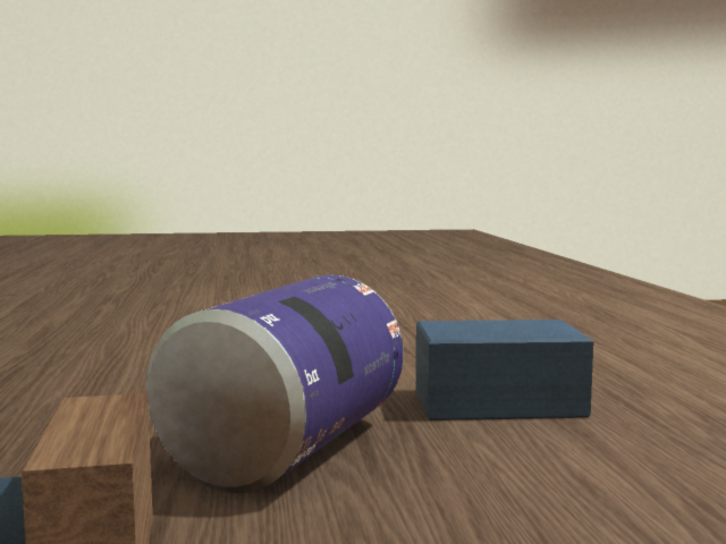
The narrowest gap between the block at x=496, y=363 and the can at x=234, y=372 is 15 millimeters.
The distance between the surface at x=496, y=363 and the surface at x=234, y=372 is 152 millimeters.
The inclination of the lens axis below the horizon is 8 deg.
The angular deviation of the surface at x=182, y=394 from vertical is 0 deg.
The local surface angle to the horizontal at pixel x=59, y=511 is 90 deg.
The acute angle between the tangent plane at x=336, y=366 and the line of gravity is 18 deg.
